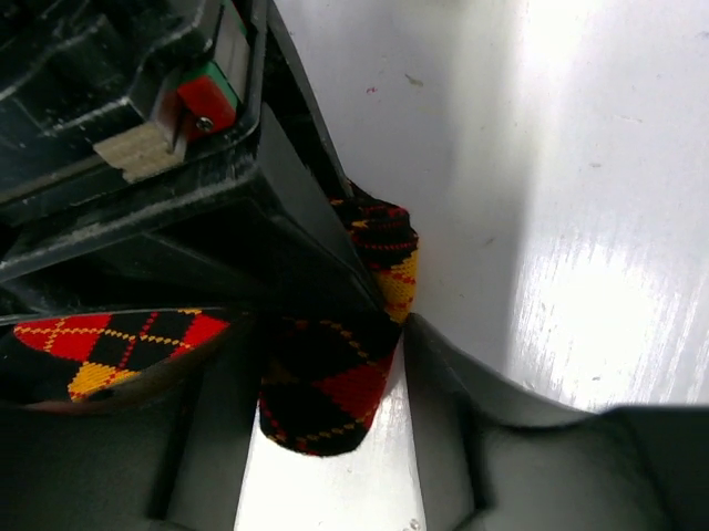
the point at (690,123) camera distance: 120 mm.
viewer distance to the point at (211,472): 86 mm.
the point at (519,145) depth value: 135 mm.
sensor-to-point at (450,66) distance: 138 mm.
front-most of the point at (120,320), the point at (557,366): The point at (557,366).
distance camera to the point at (552,163): 133 mm.
